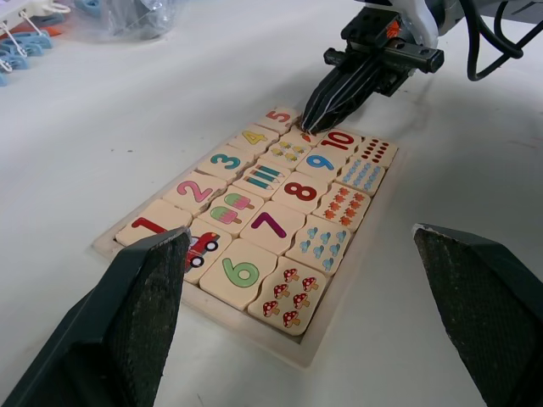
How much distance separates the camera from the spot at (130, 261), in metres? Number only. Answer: 0.070
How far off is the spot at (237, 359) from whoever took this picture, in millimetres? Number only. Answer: 139
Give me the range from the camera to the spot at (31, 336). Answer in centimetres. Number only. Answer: 14.0
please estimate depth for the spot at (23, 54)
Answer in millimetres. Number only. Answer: 346
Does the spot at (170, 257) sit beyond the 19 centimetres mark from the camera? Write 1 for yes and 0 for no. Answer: 0
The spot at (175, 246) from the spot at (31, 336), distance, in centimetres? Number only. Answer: 10.3
